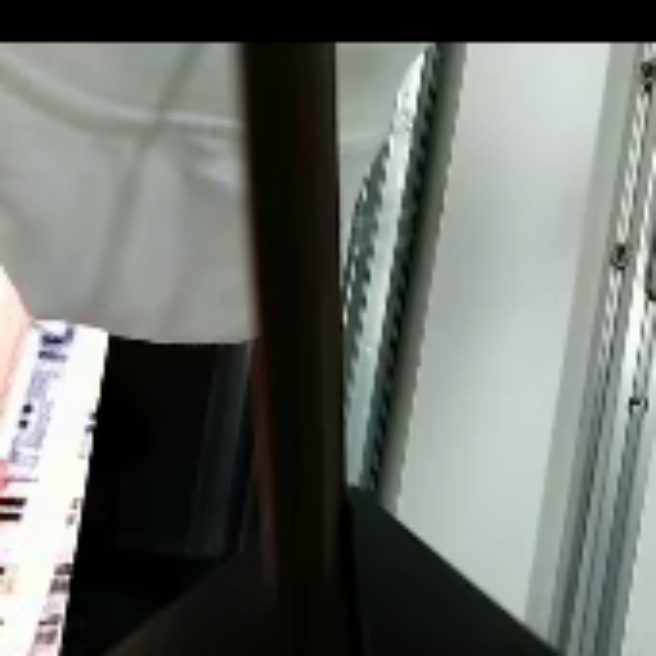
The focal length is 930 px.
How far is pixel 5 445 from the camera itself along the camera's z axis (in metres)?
0.272

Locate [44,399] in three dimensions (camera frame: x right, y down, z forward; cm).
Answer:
(-8.5, 2.1, 27.6)

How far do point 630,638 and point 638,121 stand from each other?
0.194 metres

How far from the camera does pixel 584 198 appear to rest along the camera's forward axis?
34.5 cm

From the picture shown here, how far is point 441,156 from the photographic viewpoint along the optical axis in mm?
325

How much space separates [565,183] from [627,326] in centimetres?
5.6

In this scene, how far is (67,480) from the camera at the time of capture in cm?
27.8

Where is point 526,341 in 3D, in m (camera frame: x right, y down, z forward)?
(0.071, 0.005, 0.334)

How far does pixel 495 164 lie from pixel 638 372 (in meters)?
0.092

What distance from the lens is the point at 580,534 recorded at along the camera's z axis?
336 mm

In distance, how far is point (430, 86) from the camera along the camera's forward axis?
325mm

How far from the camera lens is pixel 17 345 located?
27.4 centimetres

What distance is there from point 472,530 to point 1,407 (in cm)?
16.4

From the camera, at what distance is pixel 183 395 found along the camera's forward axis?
0.292 meters

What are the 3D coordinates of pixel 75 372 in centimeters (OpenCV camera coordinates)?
(-7.7, 1.3, 28.0)

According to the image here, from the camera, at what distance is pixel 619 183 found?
34.7 cm

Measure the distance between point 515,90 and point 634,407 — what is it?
0.122 meters

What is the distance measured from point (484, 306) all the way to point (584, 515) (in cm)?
8.5
